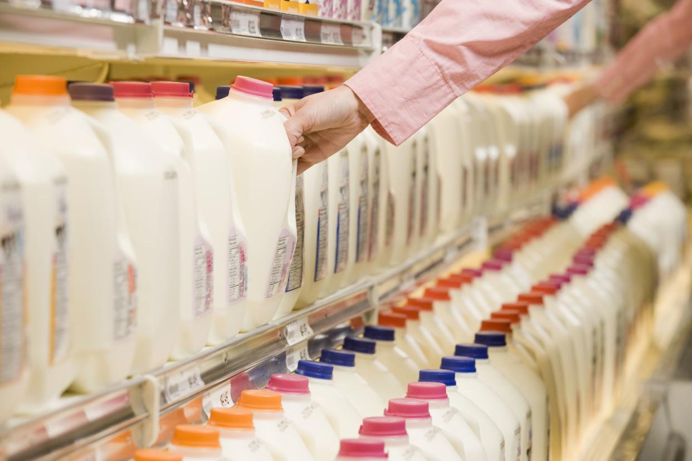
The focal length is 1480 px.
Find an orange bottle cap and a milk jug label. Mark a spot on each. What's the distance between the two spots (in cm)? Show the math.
Orange bottle cap: pixel (40, 86), depth ≈ 120.6 cm
Milk jug label: pixel (59, 278), depth ≈ 117.9 cm
Gap in the image plane ≈ 15.8 cm
Depth gap = 120.6 − 117.9 = 2.7 cm
Total distance = √(gap in the image plane² + depth gap²) = √(15.8² + 2.7²) = 16.0 cm
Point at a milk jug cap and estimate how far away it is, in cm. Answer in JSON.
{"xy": [195, 436], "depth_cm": 127.0}
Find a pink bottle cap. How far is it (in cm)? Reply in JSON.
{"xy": [383, 426], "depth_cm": 136.8}
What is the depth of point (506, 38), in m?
1.747
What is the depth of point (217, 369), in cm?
145.4
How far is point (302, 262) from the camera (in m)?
1.673
